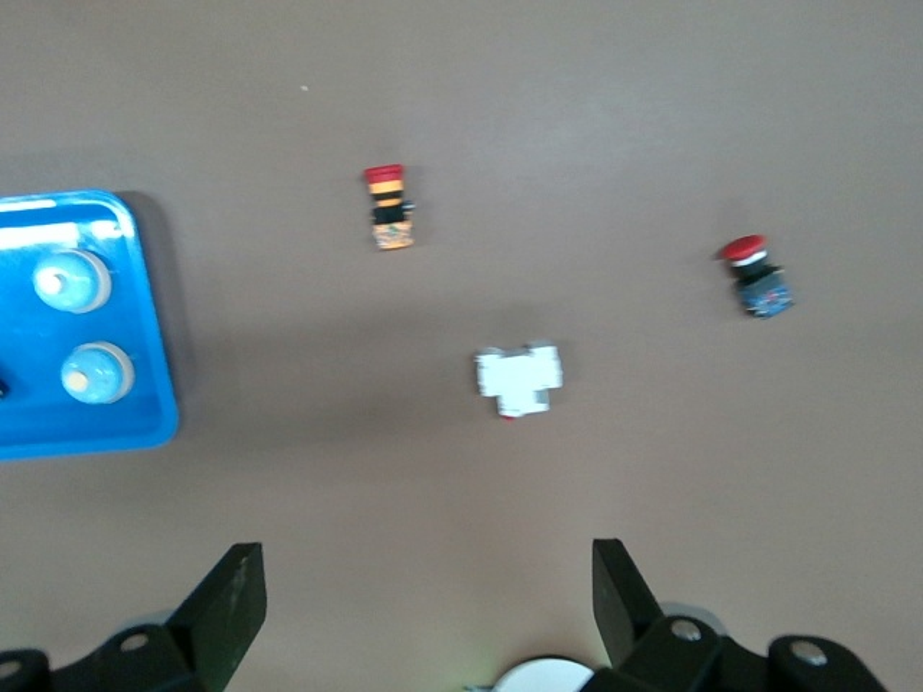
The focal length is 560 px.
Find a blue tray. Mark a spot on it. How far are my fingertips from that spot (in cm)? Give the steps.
Where the fingertips would meet: at (428, 551), depth ≈ 16.4 cm
Blue tray: at (43, 421), depth ≈ 60.8 cm
Forward = object depth - fingertip depth = 60.8 - 16.4 = 44.4 cm
Right of the fingertips ≈ -45.2 cm
Down from the fingertips ≈ 2.1 cm
Straight-line distance = sqrt(forward^2 + right^2 + down^2) = sqrt(44.4^2 + (-45.2)^2 + 2.1^2) = 63.4 cm
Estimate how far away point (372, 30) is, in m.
0.518
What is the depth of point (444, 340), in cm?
58.5
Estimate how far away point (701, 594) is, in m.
0.649
